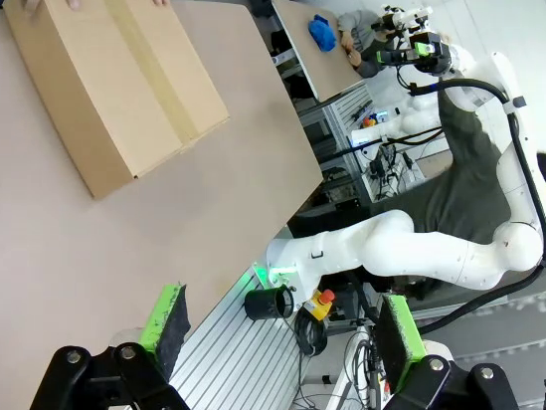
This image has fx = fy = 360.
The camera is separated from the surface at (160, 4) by 510mm.
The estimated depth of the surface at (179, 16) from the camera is 727mm.
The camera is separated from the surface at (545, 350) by 2202mm.
